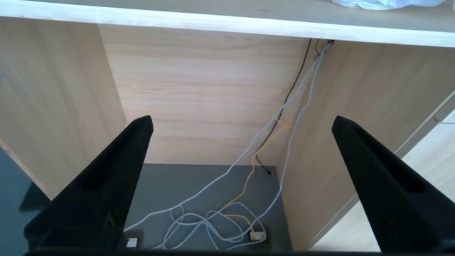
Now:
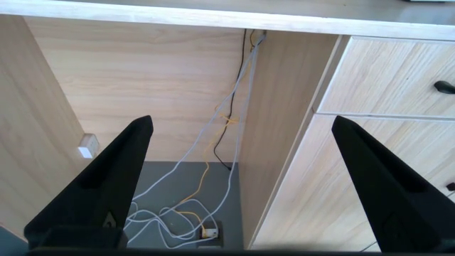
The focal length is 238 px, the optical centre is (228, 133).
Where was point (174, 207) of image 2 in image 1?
[220, 210]
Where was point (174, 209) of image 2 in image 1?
[220, 212]
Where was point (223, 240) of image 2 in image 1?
[271, 242]
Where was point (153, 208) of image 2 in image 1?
[200, 211]
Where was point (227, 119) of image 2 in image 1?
[276, 123]
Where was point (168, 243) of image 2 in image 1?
[219, 246]
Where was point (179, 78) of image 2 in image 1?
[236, 83]
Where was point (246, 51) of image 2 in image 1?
[308, 58]
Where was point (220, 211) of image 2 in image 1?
[267, 215]
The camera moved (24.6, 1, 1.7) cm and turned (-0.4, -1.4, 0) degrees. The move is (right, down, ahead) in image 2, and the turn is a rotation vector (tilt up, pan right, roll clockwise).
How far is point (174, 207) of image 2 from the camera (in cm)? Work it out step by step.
Same point in image 1: (220, 210)
Lens distortion: small
Without the rotation = (220, 210) rotated by (0.4, 1.4, 0) degrees = (226, 208)
Parallax in x = 226 - 174 = 52 px
Pixels from centre = 226 - 228 = -2 px
Depth = (focal length * move right - pixels from centre * move ahead) / parallax = (238 * 24.6 - (-2) * 1.7) / 52 = (5854.8 - (-3.4)) / 52 = 5858.2 / 52 = 112.7 cm
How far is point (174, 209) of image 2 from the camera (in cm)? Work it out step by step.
Same point in image 1: (220, 212)
Lens distortion: small
Without the rotation = (220, 212) rotated by (0.4, 1.4, 0) degrees = (226, 210)
Parallax in x = 226 - 174 = 52 px
Pixels from centre = 226 - 228 = -2 px
Depth = (focal length * move right - pixels from centre * move ahead) / parallax = (238 * 24.6 - (-2) * 1.7) / 52 = (5854.8 - (-3.4)) / 52 = 5858.2 / 52 = 112.7 cm
